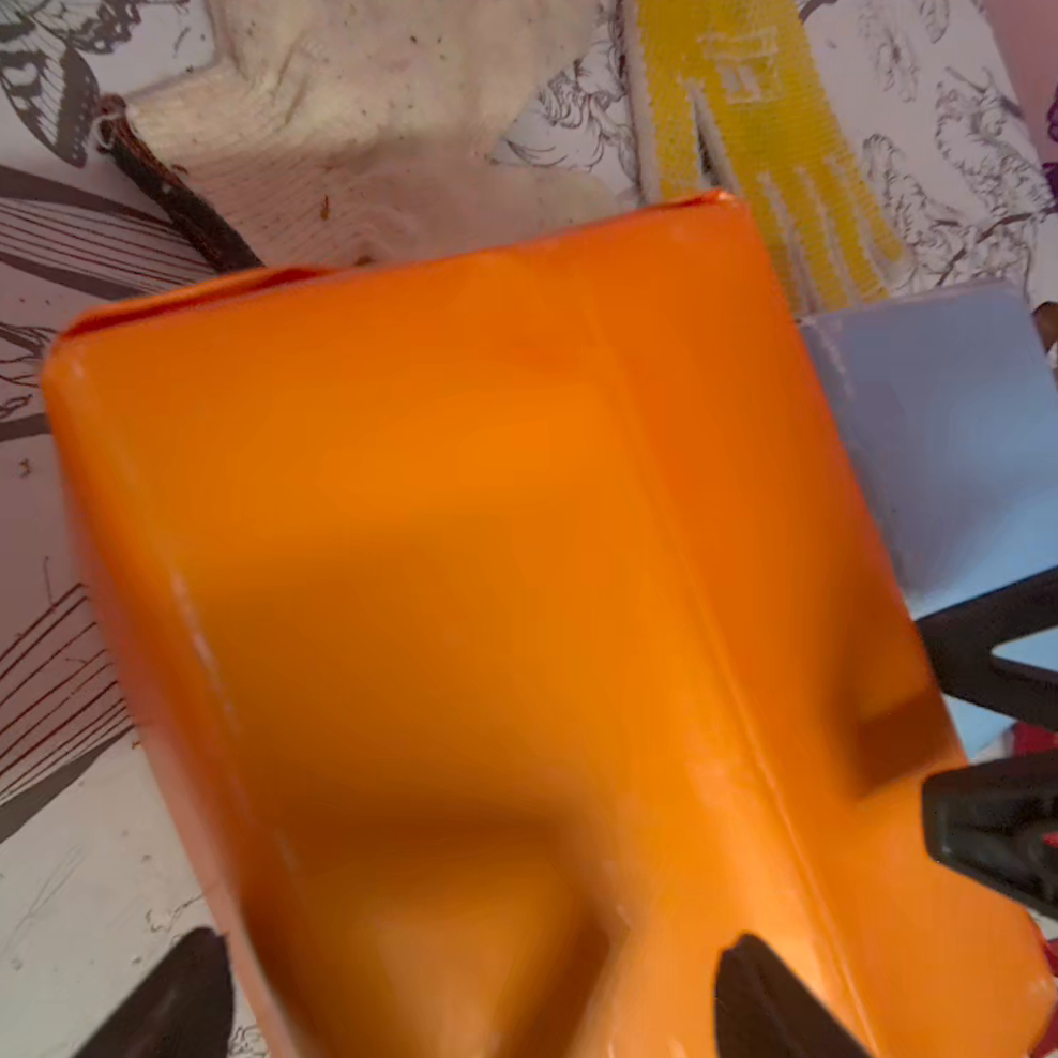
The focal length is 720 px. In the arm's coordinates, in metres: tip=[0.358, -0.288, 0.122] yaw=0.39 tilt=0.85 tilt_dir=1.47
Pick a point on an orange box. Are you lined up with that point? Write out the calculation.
Orange box: at (538, 705)
Where the gripper would land if lowered vertically: (481, 973)
Gap right in the picture ≈ 0.007 m
Gap up in the picture ≈ 0.033 m
Picture right, in the arm's axes = (cos(yaw), sin(yaw)) = (cos(0.39), sin(0.39)) = (0.925, 0.380)
Picture up, in the arm's axes = (-sin(yaw), cos(yaw)) = (-0.380, 0.925)
Move = gap right × picture right + gap up × picture up = 0.007 × (0.925, 0.380) + 0.033 × (-0.380, 0.925) = (-0.006, 0.033) m
New position = tip + move = (0.358, -0.288) + (-0.006, 0.033) = (0.352, -0.255) m
Distance to move = √((-0.006)² + 0.033²) = 0.034 m
Lined up (within 0.02 m)? 0.034 ≥ 0.02, so no
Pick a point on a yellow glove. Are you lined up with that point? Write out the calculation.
Yellow glove: at (730, 99)
Where the gripper would land if lowered vertically: (481, 973)
Gap right in the picture ≈ 0.177 m
Gap up in the picture ≈ 0.298 m
Picture right, in the arm's axes = (cos(yaw), sin(yaw)) = (cos(0.39), sin(0.39)) = (0.925, 0.380)
Picture up, in the arm's axes = (-sin(yaw), cos(yaw)) = (-0.380, 0.925)
Move = gap right × picture right + gap up × picture up = 0.177 × (0.925, 0.380) + 0.298 × (-0.380, 0.925) = (0.050, 0.343) m
New position = tip + move = (0.358, -0.288) + (0.050, 0.343) = (0.408, 0.055) m
Distance to move = √(0.050² + 0.343²) = 0.347 m
Lined up (within 0.02 m)? 0.347 ≥ 0.02, so no
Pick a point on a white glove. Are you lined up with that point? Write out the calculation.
White glove: at (388, 45)
Where the gripper would land if lowered vertically: (481, 973)
Gap right in the picture ≈ 0.016 m, after correcting for the viewing angle (in raw pixels, the point is left of the landing spot)
Gap up in the picture ≈ 0.246 m
Picture right, in the arm's axes = (cos(yaw), sin(yaw)) = (cos(0.39), sin(0.39)) = (0.925, 0.380)
Picture up, in the arm's axes = (-sin(yaw), cos(yaw)) = (-0.380, 0.925)
Move = gap right × picture right + gap up × picture up = 0.016 × (0.925, 0.380) + 0.246 × (-0.380, 0.925) = (-0.079, 0.234) m
New position = tip + move = (0.358, -0.288) + (-0.079, 0.234) = (0.279, -0.054) m
Distance to move = √((-0.079)² + 0.234²) = 0.247 m
Lined up (within 0.02 m)? 0.247 ≥ 0.02, so no
